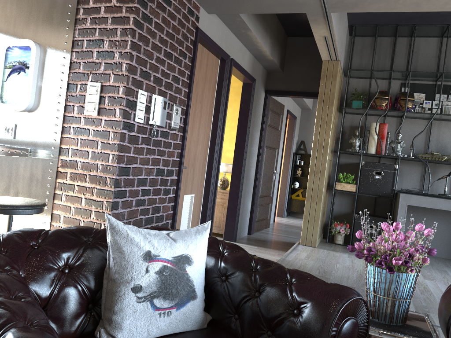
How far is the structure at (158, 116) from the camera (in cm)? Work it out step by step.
Endpoints: (159, 95), (154, 137)
True span ≈ 37.5 cm
Apparent span = √((159 − 154)² + (137 − 95)²) = 42 px
Focal length ≈ 390 px
Distance from the camera = focal length × true span / apparent span = 390 × 37.5 / 42 = 348.2 cm
